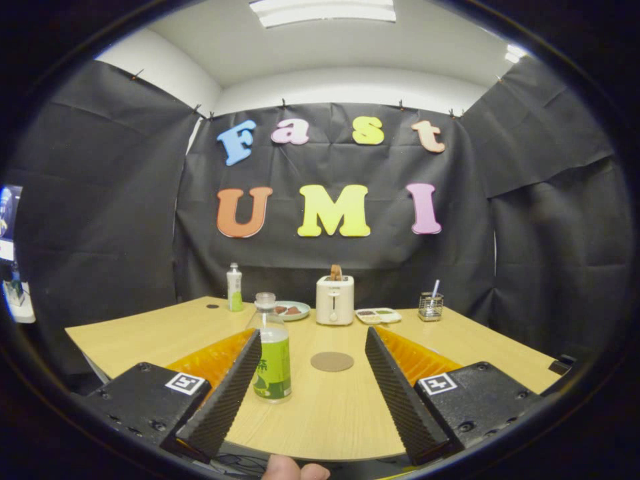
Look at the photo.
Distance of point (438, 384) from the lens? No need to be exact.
2 inches or so.
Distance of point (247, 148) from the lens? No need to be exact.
45 inches or so.
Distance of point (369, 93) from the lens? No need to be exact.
48 inches or so.
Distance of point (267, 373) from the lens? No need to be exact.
9 inches or so.
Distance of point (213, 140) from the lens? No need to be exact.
47 inches or so.
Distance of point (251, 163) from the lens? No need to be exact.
44 inches or so.
